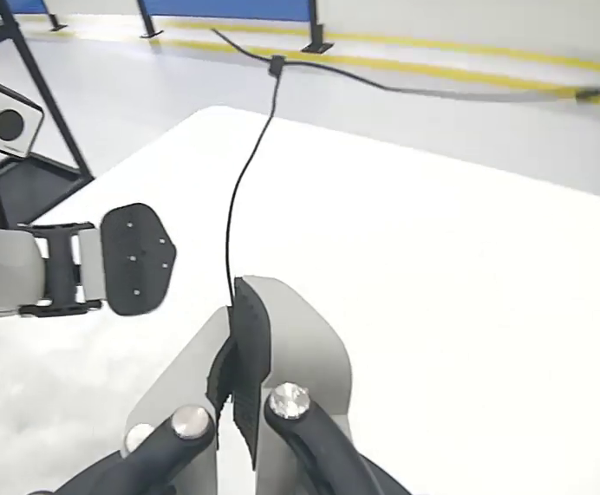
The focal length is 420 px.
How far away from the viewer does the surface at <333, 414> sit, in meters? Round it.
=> I'd estimate 0.09 m.
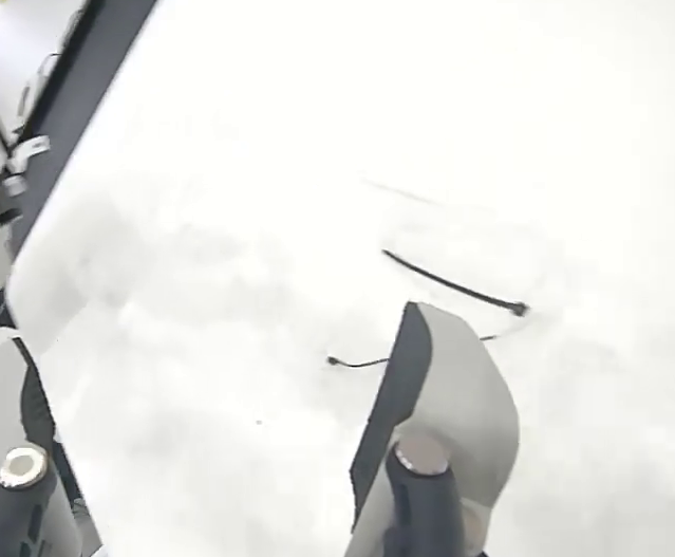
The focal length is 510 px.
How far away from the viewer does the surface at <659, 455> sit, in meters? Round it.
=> I'd estimate 0.20 m.
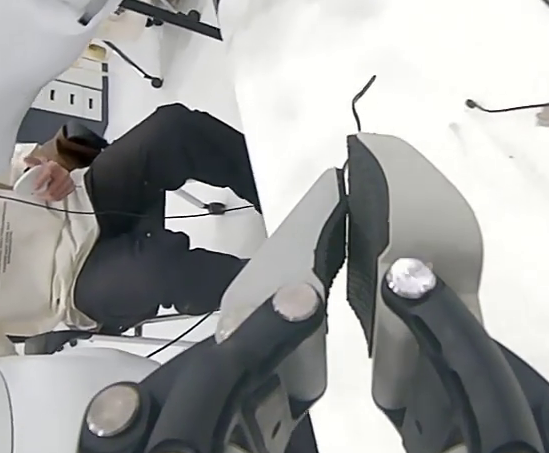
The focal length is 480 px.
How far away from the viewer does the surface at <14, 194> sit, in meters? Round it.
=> I'd estimate 0.97 m.
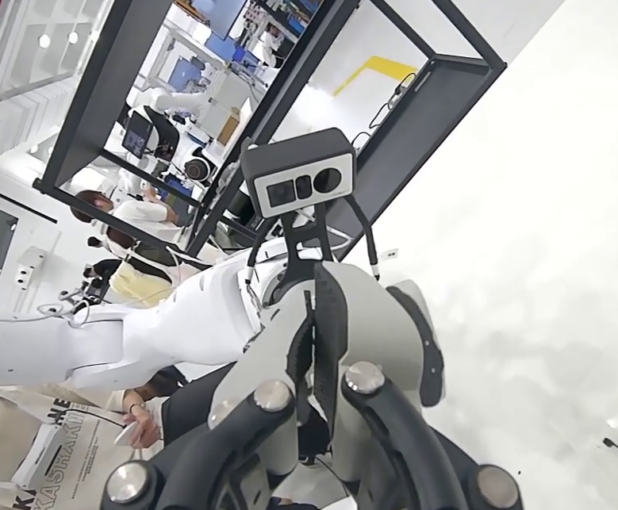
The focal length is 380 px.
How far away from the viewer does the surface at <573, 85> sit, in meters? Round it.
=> I'd estimate 0.35 m.
